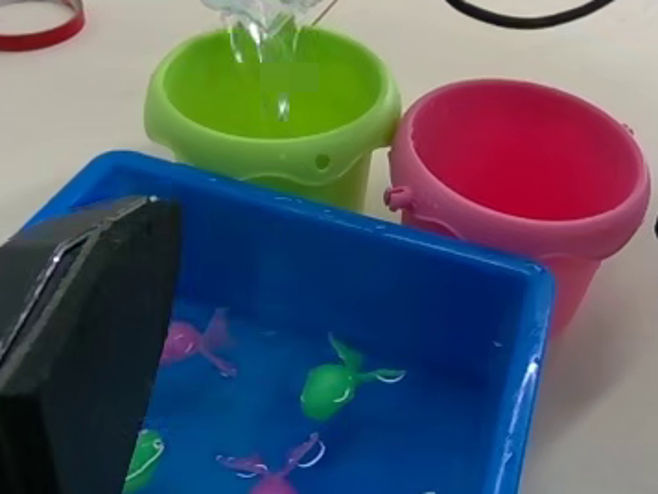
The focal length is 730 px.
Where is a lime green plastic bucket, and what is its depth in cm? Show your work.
Location: (270, 107)
Endpoints: (158, 70), (390, 133)
Size in pixels = √((390 − 158)² + (133 − 70)²) = 240 px
Actual size ≈ 10.3 cm
Distance = focal length × actual size / size in pixels = 730 × 10.3 / 240 = 31.3 cm
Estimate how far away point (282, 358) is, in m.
0.283
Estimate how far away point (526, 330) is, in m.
0.229
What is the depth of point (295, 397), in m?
0.269
